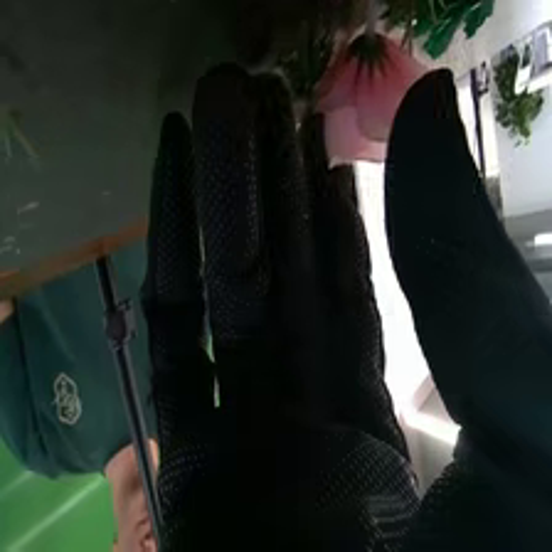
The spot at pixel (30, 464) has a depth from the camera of 656 millimetres.
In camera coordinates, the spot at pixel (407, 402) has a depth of 2703 millimetres.
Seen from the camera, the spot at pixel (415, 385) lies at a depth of 2673 millimetres.
